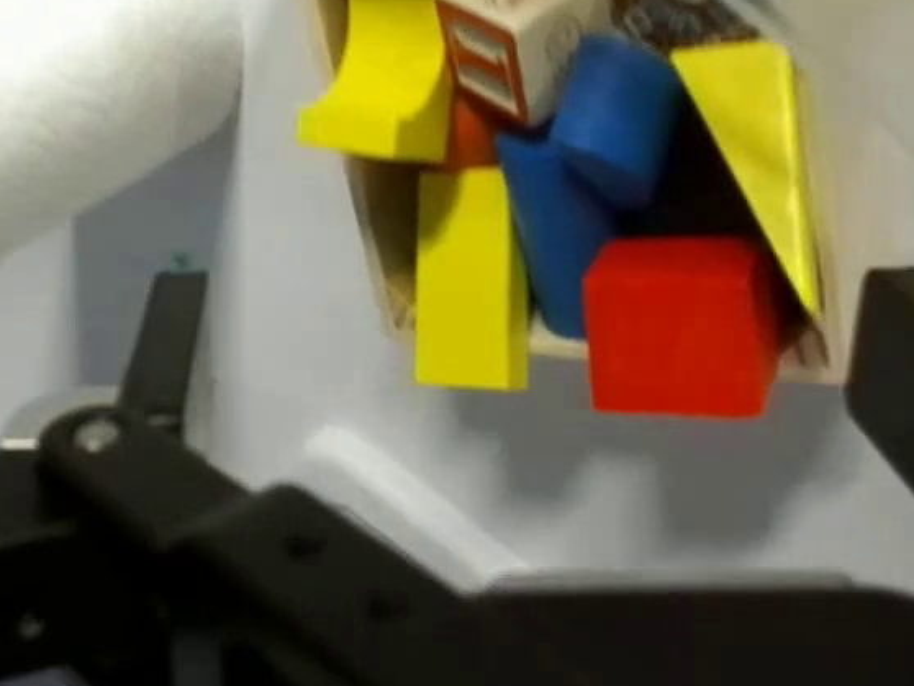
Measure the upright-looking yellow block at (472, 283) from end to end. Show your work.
True span: about 6.1 cm
Edges: (472, 169), (472, 388)
Span in the image = 388 - 169 = 219 px
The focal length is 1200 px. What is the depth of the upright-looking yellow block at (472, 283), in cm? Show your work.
Distance from the camera = focal length * true span / span in the image = 1200 * 6.1 / 219 = 33.4 cm
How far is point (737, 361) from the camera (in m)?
0.277
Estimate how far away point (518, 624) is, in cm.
8.7
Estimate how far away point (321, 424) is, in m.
0.487
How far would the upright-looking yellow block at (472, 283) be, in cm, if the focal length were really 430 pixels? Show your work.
Distance from the camera = focal length * true span / span in the image = 430 * 6.1 / 219 = 12.0 cm
